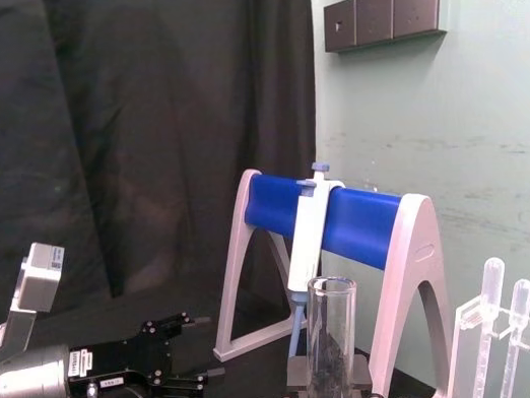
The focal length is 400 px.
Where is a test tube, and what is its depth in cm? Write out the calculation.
Pixel: (332, 294)
Edge pixels: (307, 363), (351, 364)
Size in the image = sqrt((351 - 307)^2 + (364 - 363)^2) = 44 px
Physical size ≈ 1.5 cm
Depth = focal length * physical size / size in the image = 400 * 1.5 / 44 = 13.6 cm
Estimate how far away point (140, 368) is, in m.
0.40
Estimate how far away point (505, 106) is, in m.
0.64
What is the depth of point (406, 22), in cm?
69.4
